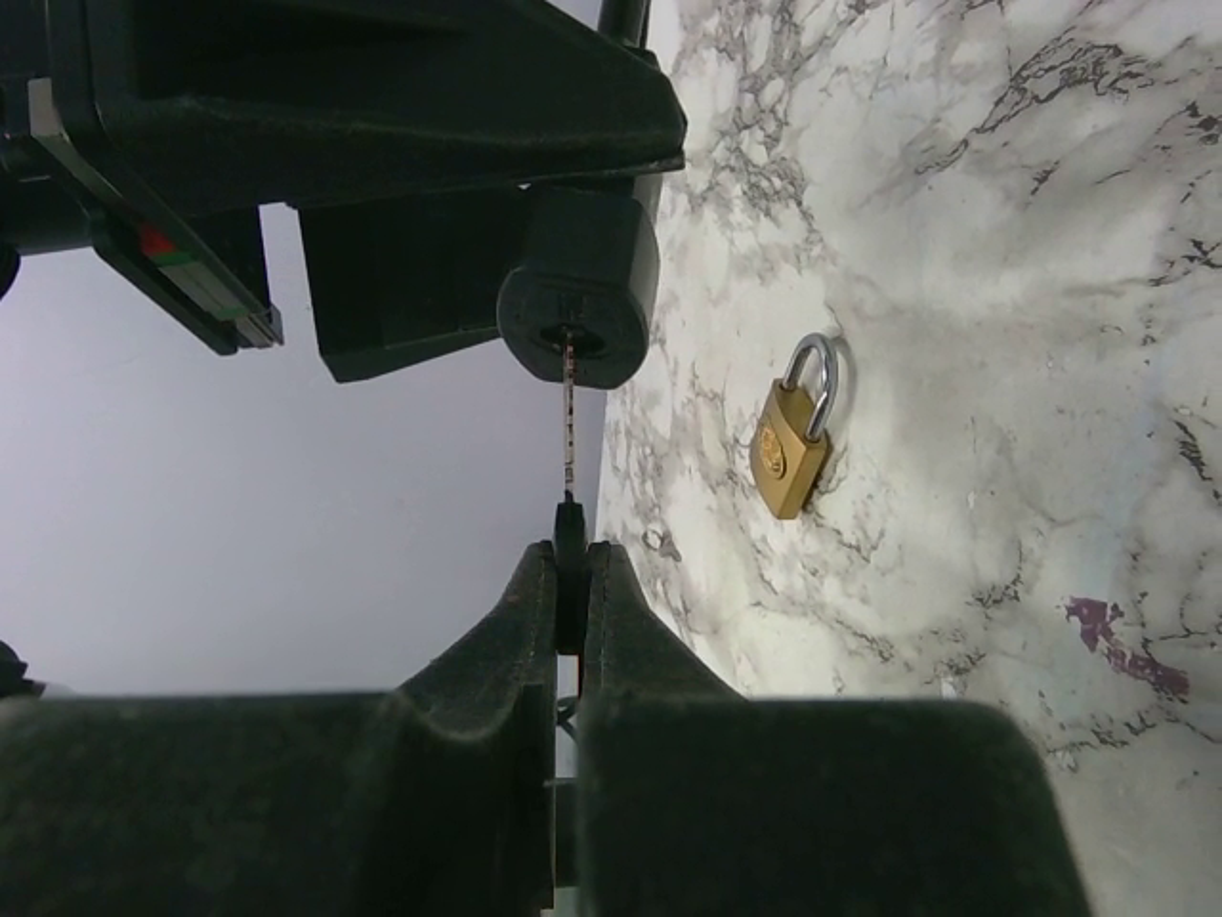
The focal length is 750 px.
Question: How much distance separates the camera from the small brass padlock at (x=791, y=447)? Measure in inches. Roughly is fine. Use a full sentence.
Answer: The depth of the small brass padlock at (x=791, y=447) is 9 inches.

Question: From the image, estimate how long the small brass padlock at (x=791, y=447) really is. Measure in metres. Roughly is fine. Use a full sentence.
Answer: The length of the small brass padlock at (x=791, y=447) is about 0.06 metres.

